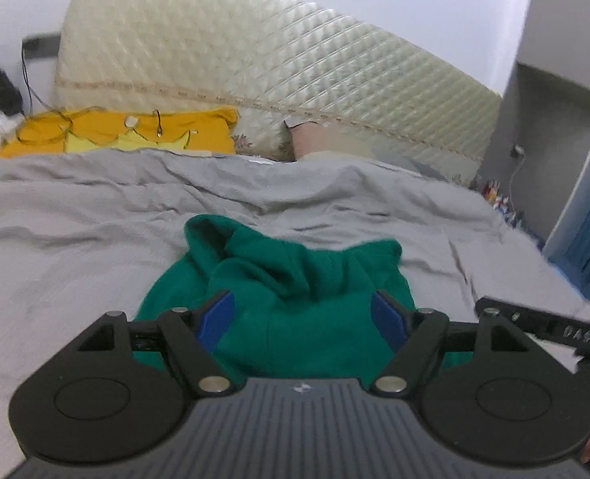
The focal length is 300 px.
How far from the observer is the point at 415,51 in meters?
0.88

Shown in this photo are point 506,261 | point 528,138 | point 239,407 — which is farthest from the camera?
point 528,138

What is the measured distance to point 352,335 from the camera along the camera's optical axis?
25.1 cm

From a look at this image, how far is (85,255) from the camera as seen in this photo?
1.168 feet

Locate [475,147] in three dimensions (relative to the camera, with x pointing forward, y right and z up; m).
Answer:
(1.212, 0.864, 0.434)

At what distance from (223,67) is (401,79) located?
0.62 m

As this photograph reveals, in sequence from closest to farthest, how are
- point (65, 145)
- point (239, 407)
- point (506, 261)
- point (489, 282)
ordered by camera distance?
point (239, 407)
point (65, 145)
point (489, 282)
point (506, 261)

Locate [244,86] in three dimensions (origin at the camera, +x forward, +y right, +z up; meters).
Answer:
(0.812, -0.155, 0.454)

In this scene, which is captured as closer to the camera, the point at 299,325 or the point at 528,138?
the point at 299,325

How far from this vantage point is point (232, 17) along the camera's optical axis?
2.238 ft

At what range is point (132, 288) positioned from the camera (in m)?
0.35

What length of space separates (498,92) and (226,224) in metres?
1.50

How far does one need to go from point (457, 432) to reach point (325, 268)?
1.103 ft

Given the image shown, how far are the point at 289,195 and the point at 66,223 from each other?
1.454ft

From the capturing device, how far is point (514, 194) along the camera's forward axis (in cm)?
147.0

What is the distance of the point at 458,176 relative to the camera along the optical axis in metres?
1.27

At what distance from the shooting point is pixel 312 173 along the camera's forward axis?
653 mm

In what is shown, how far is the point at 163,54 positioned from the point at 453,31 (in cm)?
116.8

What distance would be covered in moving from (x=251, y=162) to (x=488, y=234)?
78.3 cm

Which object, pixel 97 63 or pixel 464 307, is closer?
pixel 464 307

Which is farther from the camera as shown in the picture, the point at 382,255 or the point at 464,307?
the point at 464,307

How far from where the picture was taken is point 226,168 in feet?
1.94

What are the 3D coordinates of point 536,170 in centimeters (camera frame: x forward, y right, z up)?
(132.6, 142.0, 39.9)
